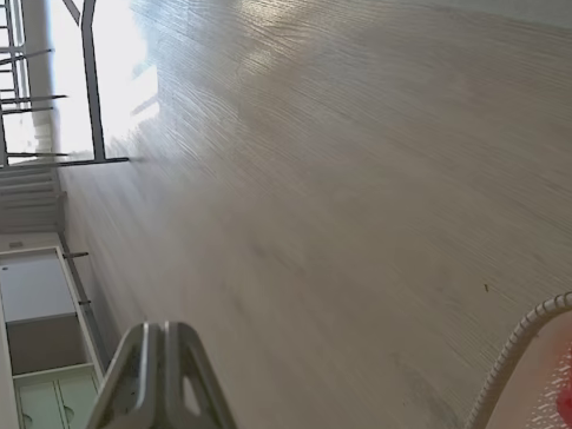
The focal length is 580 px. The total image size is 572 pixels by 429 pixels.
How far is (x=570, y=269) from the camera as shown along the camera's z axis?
564 millimetres

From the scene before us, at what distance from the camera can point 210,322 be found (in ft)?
4.685

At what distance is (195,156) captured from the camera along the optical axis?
1.379 m

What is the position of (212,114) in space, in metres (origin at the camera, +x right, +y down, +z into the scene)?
(-0.159, -0.214, 1.254)

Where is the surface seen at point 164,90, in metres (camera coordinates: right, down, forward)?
(-0.323, -0.333, 1.533)

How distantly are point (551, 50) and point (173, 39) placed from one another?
1029 mm

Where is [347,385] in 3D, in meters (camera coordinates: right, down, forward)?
(0.090, 0.261, 0.909)

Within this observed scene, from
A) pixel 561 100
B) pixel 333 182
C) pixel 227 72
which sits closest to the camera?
pixel 561 100

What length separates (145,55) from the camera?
1.630 m

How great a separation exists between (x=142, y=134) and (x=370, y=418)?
1214 millimetres

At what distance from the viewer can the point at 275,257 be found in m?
1.080

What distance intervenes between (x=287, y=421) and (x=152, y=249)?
86.7cm

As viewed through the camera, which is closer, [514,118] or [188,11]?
[514,118]

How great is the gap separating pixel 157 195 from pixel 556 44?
4.235 feet

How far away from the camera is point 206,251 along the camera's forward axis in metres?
1.387

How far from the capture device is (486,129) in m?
0.631

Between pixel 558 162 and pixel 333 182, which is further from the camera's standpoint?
pixel 333 182

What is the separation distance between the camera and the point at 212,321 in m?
1.411

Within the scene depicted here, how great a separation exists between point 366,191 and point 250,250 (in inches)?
16.09

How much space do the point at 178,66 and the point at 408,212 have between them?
85.7cm

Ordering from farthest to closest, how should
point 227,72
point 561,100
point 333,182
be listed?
point 227,72 → point 333,182 → point 561,100

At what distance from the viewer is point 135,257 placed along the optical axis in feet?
6.670
